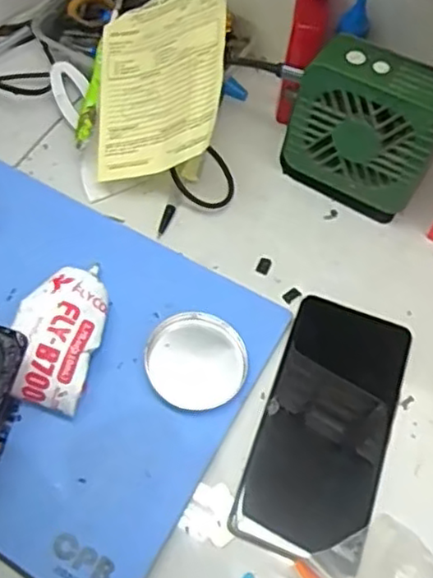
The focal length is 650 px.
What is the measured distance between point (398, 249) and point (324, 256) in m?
0.053

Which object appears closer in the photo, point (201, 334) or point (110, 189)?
point (201, 334)

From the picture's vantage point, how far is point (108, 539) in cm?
37.2

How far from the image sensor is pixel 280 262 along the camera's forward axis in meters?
0.475

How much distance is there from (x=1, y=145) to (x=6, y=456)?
24.9 centimetres

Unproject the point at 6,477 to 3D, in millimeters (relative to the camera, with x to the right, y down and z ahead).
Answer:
(-125, 111, 383)

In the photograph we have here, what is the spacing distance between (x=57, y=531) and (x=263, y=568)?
11.8 cm

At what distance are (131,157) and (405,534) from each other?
0.299 metres

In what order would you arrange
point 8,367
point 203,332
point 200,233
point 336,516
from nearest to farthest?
point 8,367 < point 336,516 < point 203,332 < point 200,233

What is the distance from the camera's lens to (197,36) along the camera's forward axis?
468mm

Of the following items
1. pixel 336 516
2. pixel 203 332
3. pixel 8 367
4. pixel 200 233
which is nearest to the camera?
pixel 8 367

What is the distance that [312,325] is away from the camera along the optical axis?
17.61 inches

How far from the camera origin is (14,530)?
0.369 metres

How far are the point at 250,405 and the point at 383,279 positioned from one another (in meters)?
0.137

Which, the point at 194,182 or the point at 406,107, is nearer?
the point at 406,107

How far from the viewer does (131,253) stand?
464 millimetres

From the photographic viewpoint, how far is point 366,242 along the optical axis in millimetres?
488

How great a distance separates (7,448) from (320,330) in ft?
0.701

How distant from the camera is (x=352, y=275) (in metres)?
0.474

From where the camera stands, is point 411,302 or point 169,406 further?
point 411,302

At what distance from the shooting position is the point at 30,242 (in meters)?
0.457

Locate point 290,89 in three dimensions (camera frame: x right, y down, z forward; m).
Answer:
(0.052, -0.145, 0.475)

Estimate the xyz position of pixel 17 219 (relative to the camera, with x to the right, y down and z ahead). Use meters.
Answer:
(-0.146, -0.051, 0.465)
